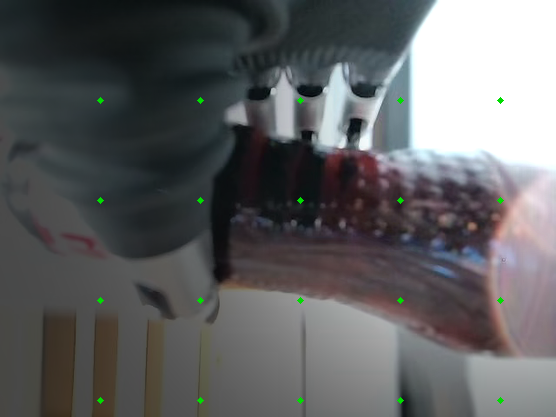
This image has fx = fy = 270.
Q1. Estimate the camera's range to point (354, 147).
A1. 12.6 centimetres

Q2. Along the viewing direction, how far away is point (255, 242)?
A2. 8.8 centimetres

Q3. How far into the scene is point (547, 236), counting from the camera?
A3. 8.1 centimetres

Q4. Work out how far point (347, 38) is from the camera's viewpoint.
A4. 6.0 centimetres

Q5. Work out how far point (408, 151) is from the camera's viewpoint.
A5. 9.5 centimetres

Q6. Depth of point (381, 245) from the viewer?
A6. 8.3 centimetres

